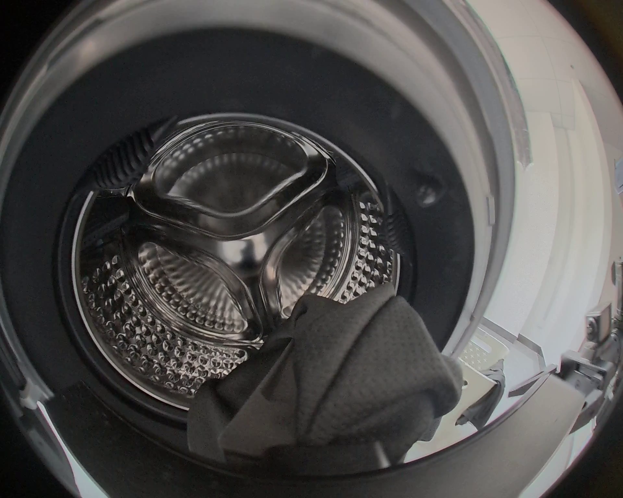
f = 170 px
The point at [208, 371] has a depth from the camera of 10.6 inches.
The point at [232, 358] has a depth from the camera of 12.9 inches.
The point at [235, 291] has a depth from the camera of 12.8 inches.
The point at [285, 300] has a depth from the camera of 15.1 inches.
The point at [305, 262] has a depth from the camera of 15.2 inches.
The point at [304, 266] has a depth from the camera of 15.2 inches.
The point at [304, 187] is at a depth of 12.6 inches.
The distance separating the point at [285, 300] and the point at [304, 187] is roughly 10.1 inches.
